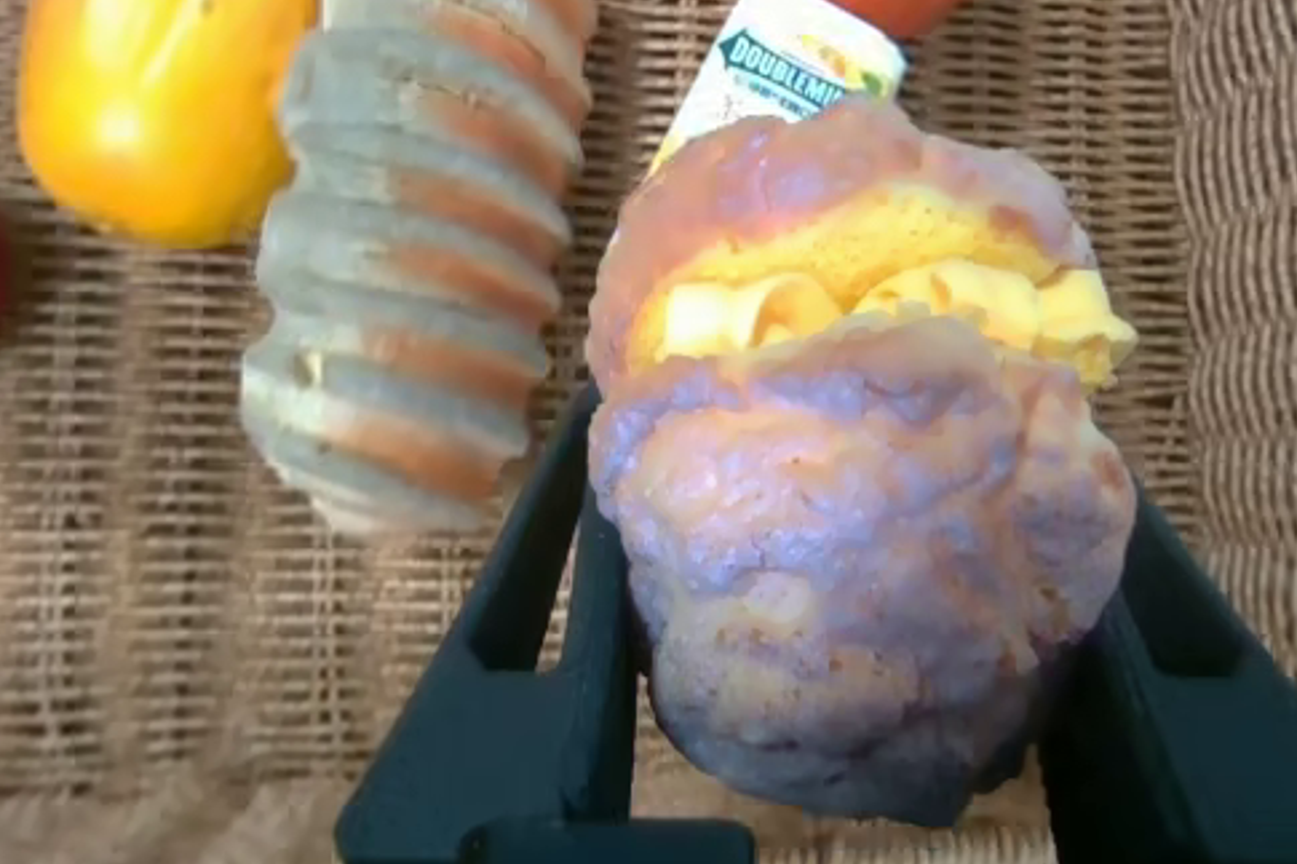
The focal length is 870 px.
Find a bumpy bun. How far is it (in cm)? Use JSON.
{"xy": [862, 485], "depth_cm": 7.4}
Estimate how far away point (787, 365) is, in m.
0.078
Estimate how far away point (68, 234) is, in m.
0.205
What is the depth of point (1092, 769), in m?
0.083
